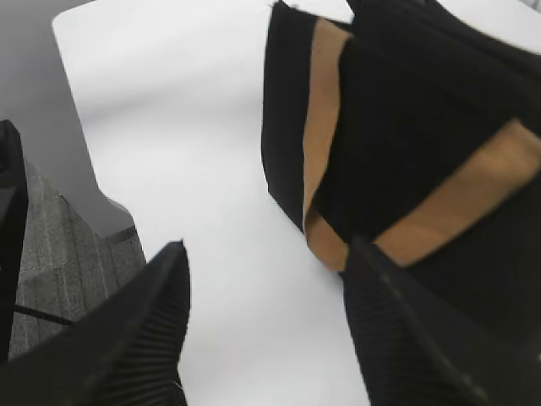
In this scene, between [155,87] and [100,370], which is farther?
[155,87]

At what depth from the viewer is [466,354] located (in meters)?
0.067

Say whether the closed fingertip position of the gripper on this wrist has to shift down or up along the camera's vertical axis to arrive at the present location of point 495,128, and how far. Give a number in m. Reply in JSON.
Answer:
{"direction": "up", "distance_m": 0.053}

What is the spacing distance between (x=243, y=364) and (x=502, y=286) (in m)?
0.203

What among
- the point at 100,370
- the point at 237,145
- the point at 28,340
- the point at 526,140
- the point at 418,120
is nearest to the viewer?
the point at 100,370

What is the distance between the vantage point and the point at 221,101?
1.668 ft

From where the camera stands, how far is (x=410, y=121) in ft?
0.762

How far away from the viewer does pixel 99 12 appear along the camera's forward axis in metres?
0.669

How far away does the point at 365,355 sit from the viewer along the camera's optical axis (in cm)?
10.3

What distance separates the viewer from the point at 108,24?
0.644 meters

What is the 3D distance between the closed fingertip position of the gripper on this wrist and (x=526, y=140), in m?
0.140

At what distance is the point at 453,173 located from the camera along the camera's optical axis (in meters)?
0.218

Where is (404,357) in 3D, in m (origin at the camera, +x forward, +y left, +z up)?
(0.077, -0.024, -0.031)

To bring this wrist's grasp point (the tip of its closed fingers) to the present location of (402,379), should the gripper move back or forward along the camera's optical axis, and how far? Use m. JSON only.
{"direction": "back", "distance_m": 0.043}

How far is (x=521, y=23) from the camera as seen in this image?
1.693ft

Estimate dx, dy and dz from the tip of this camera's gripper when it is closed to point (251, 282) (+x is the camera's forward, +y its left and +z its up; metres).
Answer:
(0.251, 0.018, -0.059)

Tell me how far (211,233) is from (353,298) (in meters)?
0.306

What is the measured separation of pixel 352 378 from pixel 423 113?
207mm

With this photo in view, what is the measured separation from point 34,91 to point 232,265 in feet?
1.843

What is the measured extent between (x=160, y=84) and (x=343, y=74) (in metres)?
0.353

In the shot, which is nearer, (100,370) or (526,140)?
(100,370)

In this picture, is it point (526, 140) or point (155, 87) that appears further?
point (155, 87)

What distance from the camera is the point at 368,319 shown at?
0.328 feet

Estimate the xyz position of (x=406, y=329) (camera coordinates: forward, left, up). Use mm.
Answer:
(77, -25, -26)

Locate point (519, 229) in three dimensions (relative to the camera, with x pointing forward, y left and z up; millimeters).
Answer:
(201, -118, -20)

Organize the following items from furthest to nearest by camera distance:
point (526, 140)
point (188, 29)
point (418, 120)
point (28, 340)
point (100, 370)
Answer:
point (28, 340)
point (188, 29)
point (418, 120)
point (526, 140)
point (100, 370)

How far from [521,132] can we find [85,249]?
1.350 metres
